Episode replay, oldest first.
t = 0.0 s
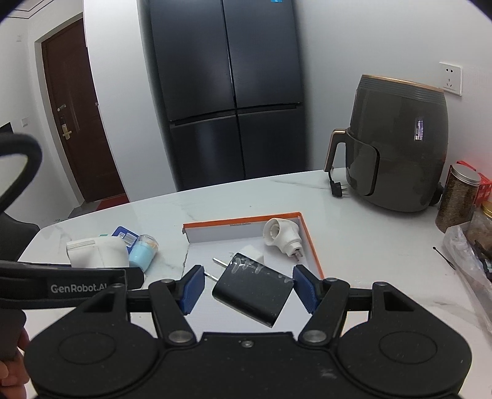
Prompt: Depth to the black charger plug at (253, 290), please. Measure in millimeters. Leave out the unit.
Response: 125

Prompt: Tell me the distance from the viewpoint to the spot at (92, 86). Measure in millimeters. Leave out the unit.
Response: 1582

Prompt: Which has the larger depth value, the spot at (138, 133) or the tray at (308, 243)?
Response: spot at (138, 133)

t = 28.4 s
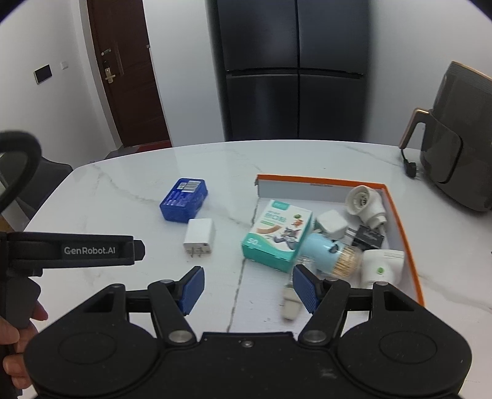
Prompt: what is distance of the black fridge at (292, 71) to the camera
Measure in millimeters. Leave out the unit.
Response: 1064

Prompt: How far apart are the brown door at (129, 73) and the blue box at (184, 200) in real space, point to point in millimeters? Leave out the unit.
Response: 2234

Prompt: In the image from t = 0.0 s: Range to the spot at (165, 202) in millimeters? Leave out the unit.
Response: 618

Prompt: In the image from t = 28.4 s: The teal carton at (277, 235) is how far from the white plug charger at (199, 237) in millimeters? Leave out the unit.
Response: 111

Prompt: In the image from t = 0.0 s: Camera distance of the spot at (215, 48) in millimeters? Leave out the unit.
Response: 1011

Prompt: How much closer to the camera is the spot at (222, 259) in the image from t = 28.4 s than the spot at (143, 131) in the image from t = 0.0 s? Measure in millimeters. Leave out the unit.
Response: 850

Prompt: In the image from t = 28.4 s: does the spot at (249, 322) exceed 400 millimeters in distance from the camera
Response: no

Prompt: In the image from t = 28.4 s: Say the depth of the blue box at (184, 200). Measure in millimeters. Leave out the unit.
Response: 379

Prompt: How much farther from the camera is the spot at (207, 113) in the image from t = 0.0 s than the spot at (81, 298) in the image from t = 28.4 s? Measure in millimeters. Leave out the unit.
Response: 953

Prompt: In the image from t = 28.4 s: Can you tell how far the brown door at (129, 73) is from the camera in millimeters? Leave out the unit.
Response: 1753

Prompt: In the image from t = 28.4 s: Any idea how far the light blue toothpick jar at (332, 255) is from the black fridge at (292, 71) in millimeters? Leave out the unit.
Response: 1174

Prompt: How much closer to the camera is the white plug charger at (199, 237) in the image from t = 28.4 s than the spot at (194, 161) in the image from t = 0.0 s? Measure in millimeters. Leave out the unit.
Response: 1035

